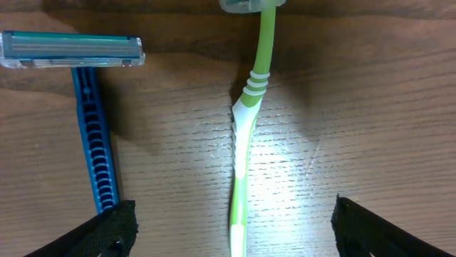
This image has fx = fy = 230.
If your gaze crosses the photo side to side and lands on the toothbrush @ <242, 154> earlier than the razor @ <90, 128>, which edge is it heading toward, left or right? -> Left
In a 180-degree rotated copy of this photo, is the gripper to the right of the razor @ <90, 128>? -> No
